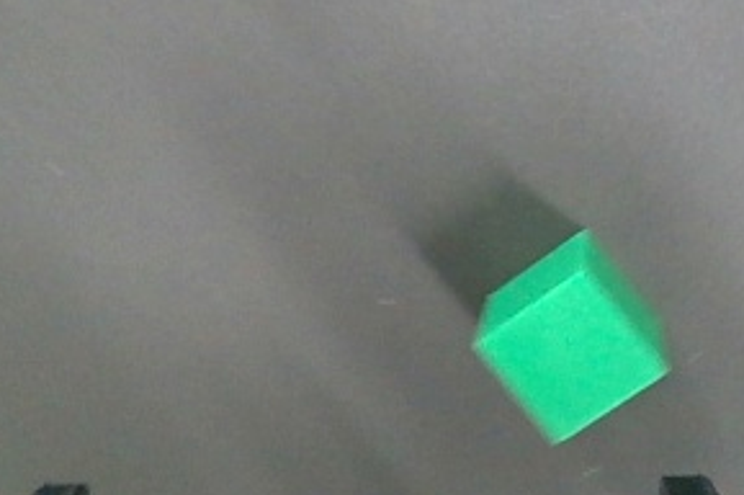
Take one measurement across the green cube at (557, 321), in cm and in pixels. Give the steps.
Actual size ≈ 4.2 cm
Endpoints: (522, 274), (619, 404)
Size in the image = √((619 - 522)² + (404 - 274)²) = 162 px
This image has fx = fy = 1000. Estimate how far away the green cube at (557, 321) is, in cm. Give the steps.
Distance = focal length · actual size / size in the image = 1000 · 4.2 / 162 = 25.9 cm
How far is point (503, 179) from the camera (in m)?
0.273
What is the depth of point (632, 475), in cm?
29.0
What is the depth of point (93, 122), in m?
0.284
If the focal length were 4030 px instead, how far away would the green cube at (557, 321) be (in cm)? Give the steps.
Distance = focal length · actual size / size in the image = 4030 · 4.2 / 162 = 104.5 cm
